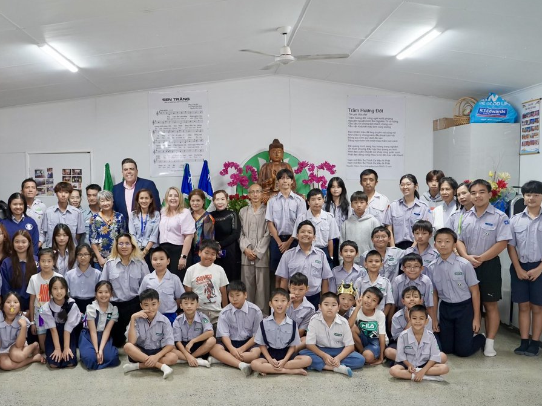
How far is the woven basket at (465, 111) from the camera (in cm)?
626.6
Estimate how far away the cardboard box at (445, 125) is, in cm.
657.0
